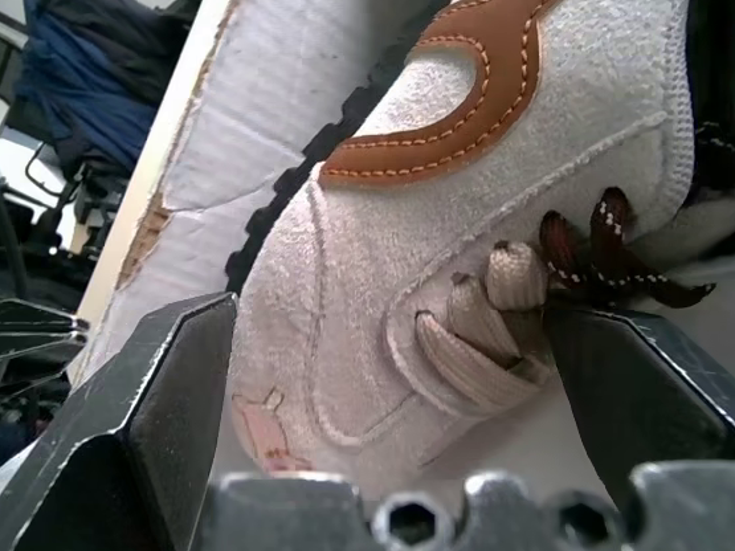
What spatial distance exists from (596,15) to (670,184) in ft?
0.099

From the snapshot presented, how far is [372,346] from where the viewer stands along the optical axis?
0.109 meters

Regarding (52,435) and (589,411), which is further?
(589,411)

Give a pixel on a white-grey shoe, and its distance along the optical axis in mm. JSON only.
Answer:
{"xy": [465, 224], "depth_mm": 98}

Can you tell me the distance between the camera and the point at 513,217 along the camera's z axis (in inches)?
3.71

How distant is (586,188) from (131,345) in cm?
7.5

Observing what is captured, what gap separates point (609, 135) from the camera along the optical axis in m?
0.085

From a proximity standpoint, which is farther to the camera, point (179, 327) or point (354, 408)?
point (354, 408)

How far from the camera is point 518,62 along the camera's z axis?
93 mm

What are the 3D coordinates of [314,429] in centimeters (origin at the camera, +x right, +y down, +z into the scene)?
(-1.2, 3.5, 11.8)

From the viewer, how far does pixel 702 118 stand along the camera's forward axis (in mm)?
91

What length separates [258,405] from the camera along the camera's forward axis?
0.397ft

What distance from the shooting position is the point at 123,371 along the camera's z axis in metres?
0.065

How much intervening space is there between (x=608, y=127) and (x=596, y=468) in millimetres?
55

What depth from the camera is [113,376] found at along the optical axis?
64 millimetres

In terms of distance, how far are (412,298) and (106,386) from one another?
5.9 cm

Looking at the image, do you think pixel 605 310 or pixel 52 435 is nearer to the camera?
pixel 52 435

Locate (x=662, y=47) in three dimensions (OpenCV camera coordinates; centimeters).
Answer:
(4.4, -3.4, 7.9)
